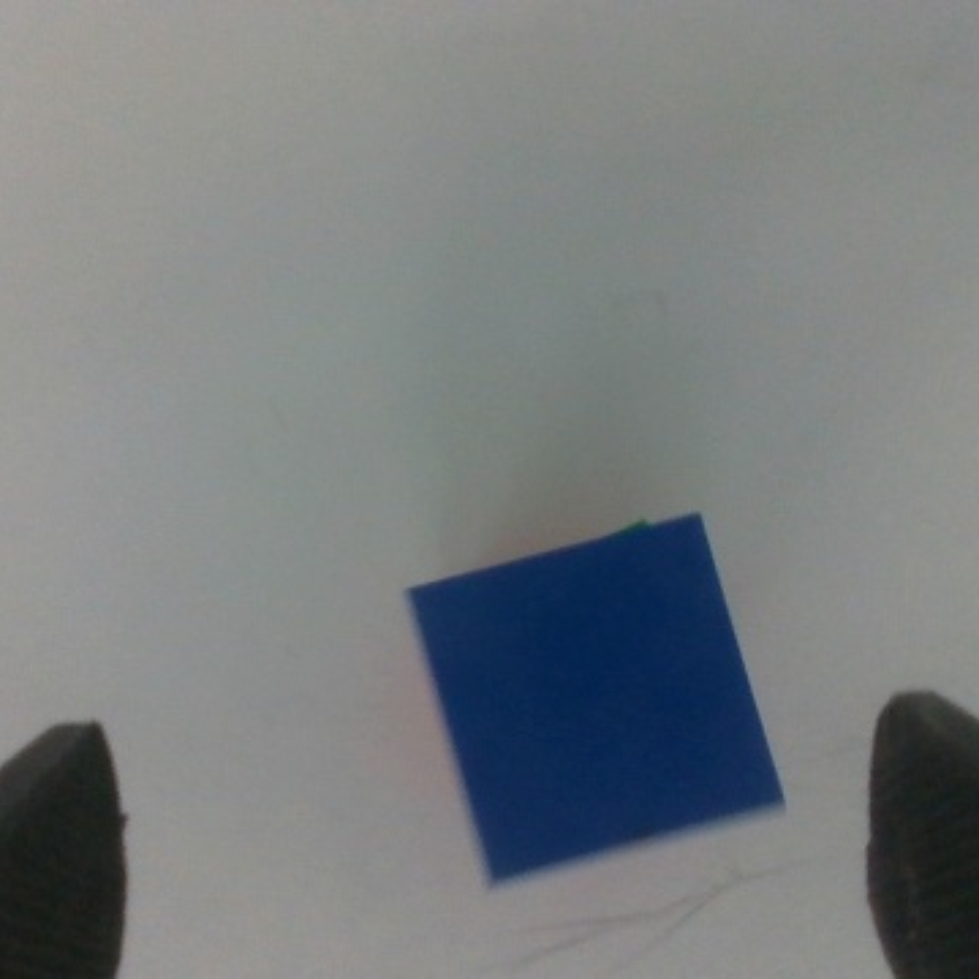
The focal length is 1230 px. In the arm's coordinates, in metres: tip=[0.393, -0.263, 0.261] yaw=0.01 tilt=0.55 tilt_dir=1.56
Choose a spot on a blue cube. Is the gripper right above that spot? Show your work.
Blue cube: at (591, 692)
Where the gripper would land: (503, 751)
Offset right in the picture ≈ 0.016 m
Offset up in the picture ≈ 0.010 m
Picture right, in the arm's axes = (cos(yaw), sin(yaw)) = (cos(0.01), sin(0.01)) = (1.000, 0.010)
Picture up, in the arm's axes = (-sin(yaw), cos(yaw)) = (-0.010, 1.000)
Move = offset right × picture right + offset up × picture up = 0.016 × (1.000, 0.010) + 0.010 × (-0.010, 1.000) = (0.016, 0.010) m
Target = tip + move = (0.393, -0.263) + (0.016, 0.010) = (0.409, -0.253) m
Distance to move = √(0.016² + 0.010²) = 0.019 m
Lined up (within 0.02 m)? 0.019 < 0.02, so yes
